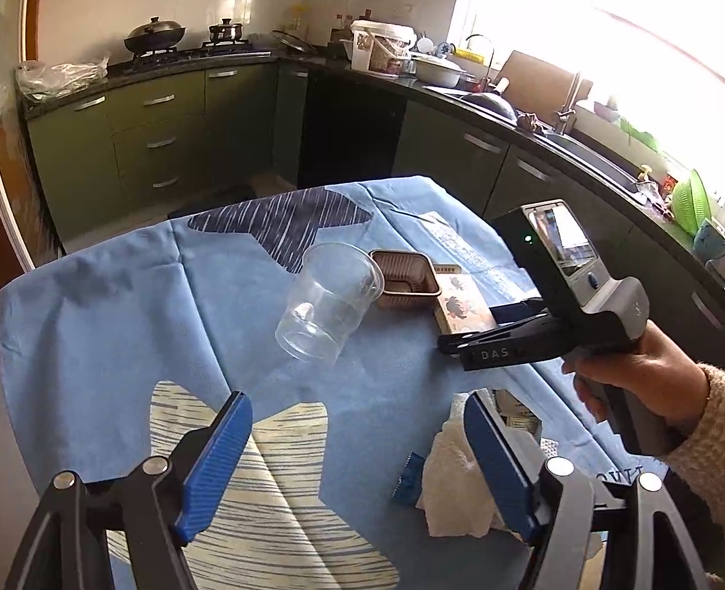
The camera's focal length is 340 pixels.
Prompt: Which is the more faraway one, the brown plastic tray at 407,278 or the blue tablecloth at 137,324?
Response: The brown plastic tray.

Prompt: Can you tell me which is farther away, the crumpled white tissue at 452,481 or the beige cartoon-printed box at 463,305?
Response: The beige cartoon-printed box.

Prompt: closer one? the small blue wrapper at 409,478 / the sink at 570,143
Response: The small blue wrapper.

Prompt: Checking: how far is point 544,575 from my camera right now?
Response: About 40 mm.

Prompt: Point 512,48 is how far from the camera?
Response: About 1138 mm.

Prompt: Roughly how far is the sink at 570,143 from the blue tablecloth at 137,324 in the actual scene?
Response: About 1314 mm.

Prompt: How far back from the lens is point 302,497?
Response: About 197 mm.

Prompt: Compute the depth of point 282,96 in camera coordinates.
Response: About 1489 mm.

